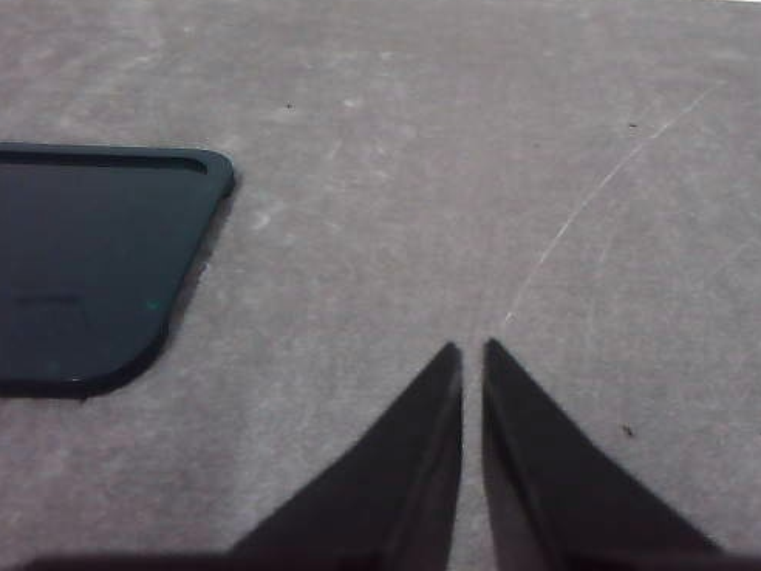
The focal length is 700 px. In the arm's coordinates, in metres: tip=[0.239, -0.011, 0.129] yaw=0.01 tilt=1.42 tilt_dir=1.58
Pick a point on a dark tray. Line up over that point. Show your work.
Dark tray: pixel (82, 237)
Going straight down, the gripper lands: below the picture
Error right in the picture ≈ -0.172 m
Error up in the picture ≈ 0.173 m
Picture right, in the arm's axes = (cos(yaw), sin(yaw)) = (cos(0.01), sin(0.01)) = (1.000, 0.010)
Picture up, in the arm's axes = (-sin(yaw), cos(yaw)) = (-0.010, 1.000)
Move = error right * picture right + error up * picture up = -0.172 * (1.000, 0.010) + 0.173 * (-0.010, 1.000) = (-0.174, 0.171) m
Goal = tip + move = (0.239, -0.011) + (-0.174, 0.171) = (0.065, 0.160) m
Distance to move = sqrt((-0.174)^2 + 0.171^2) = 0.244 m
Lined up before the move (within 0.02 m)? 0.244 >= 0.02, so no
